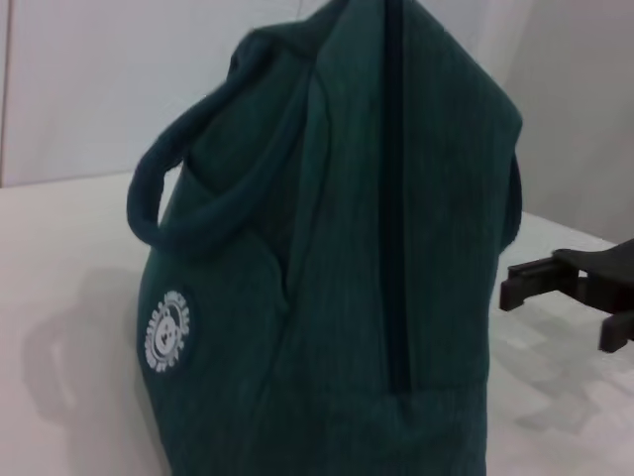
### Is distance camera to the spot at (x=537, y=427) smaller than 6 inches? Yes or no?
No

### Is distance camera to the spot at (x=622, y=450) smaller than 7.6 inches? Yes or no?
No

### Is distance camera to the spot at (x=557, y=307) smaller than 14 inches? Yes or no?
No

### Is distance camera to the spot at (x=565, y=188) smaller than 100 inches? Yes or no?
Yes

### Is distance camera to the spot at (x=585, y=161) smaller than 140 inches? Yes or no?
Yes

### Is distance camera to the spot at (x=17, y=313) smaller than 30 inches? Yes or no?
Yes

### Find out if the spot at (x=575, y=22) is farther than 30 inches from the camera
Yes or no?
Yes

